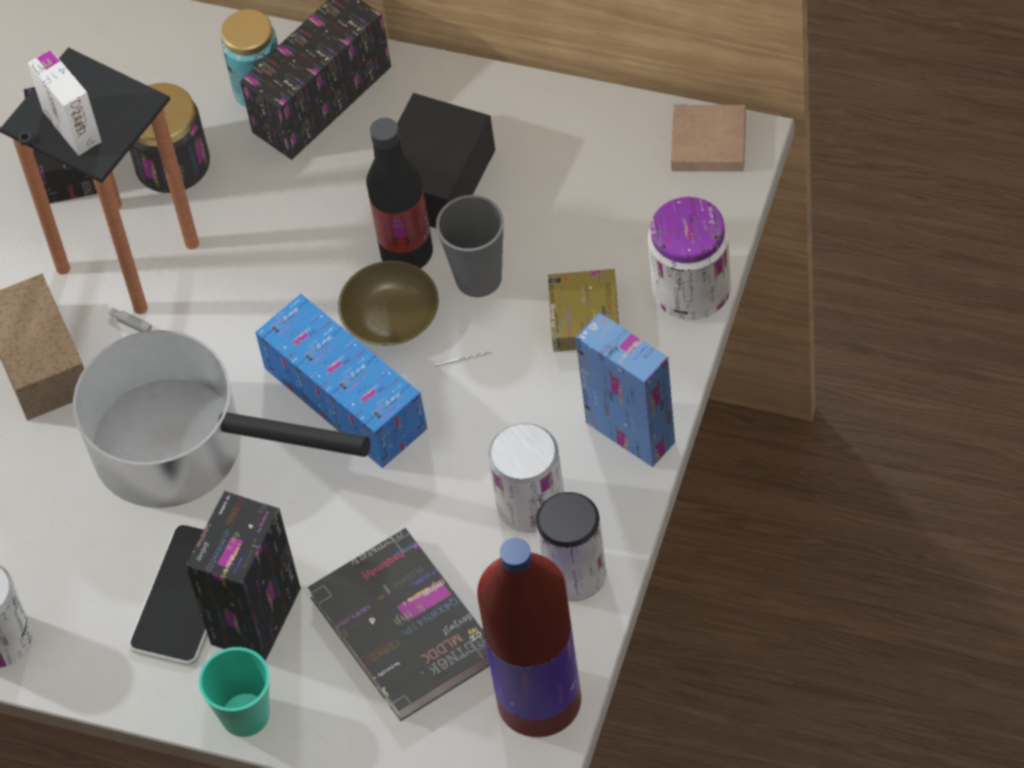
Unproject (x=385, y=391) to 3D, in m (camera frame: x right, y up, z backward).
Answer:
(-0.135, -0.008, -3.922)

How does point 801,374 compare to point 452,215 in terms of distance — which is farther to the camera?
point 801,374

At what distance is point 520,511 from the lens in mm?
3861

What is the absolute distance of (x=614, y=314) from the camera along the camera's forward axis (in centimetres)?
400.8

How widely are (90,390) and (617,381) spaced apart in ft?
1.913

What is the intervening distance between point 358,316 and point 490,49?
0.391m

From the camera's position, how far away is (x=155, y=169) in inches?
162.76

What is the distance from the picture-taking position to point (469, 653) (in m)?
3.803

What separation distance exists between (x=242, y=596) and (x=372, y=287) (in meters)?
0.493

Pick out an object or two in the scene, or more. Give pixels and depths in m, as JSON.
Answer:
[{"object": "cup", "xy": [237, 690], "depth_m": 3.815}]

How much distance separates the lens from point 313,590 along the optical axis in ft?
12.656

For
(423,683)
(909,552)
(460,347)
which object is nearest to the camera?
(423,683)

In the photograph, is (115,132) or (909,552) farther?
(909,552)

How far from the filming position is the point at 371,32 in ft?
13.677

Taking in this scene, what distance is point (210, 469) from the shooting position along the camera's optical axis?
12.897 feet

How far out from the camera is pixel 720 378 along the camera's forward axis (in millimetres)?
4707

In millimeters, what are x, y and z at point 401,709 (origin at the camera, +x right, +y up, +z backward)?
(-114, -336, -3780)

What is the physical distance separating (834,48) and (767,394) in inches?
23.40
